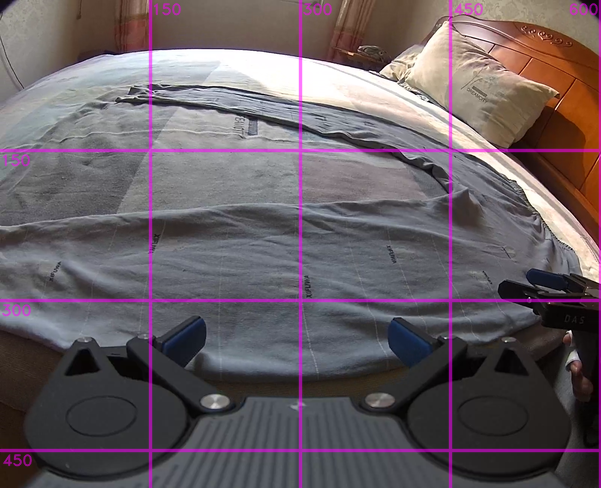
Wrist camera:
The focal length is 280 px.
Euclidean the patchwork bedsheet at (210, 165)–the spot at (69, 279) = 0.184 meters
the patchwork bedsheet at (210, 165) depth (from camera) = 0.277 meters
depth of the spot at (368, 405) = 0.059 meters
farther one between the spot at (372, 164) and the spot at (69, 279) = The spot at (372, 164)
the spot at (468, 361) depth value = 0.079 meters
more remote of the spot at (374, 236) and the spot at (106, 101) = The spot at (106, 101)
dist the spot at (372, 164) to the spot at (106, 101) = 0.513 meters
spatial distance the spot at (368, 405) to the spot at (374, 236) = 0.195 meters
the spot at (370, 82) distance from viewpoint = 0.979 meters
